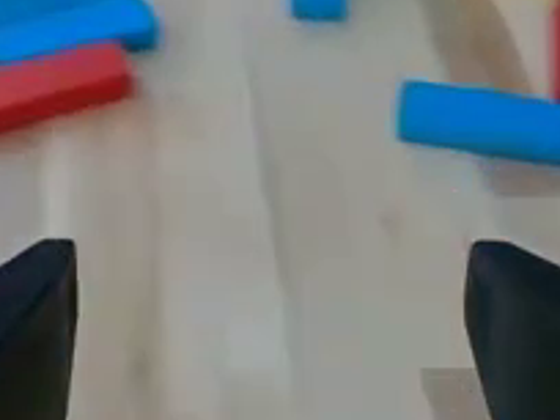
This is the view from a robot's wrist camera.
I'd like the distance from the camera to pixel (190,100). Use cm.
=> about 38.7 centimeters
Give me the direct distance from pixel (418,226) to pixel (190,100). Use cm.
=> about 11.1 centimeters
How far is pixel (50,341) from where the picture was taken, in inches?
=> about 3.5 inches
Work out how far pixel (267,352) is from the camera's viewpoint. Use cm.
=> about 31.9 centimeters
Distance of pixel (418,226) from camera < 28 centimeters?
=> no
